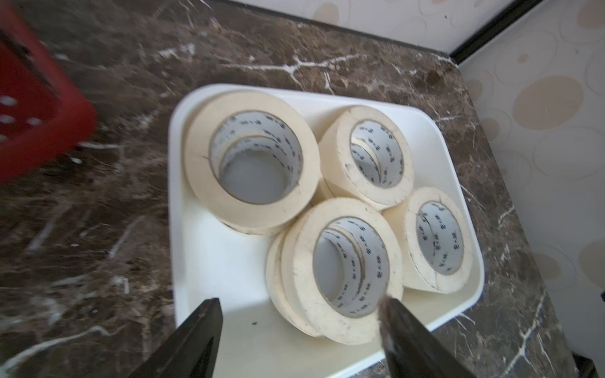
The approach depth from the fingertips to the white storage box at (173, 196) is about 8 centimetres.
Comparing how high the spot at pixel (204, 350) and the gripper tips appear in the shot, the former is lower.
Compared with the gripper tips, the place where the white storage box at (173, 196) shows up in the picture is higher.
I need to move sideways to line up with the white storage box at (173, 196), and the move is 9 centimetres left.
